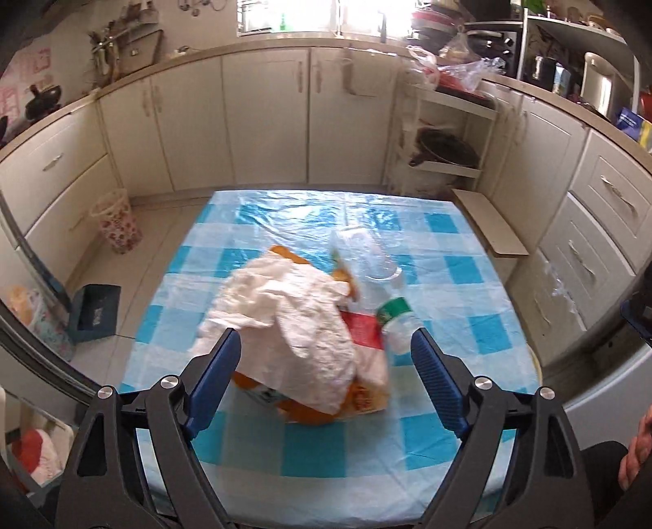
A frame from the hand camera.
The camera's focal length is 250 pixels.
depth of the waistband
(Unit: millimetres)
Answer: no waistband in this image
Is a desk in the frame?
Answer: yes
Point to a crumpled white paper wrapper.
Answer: <292, 317>
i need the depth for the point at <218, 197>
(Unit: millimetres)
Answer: approximately 434 millimeters
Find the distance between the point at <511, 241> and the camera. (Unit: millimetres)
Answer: approximately 659 millimeters
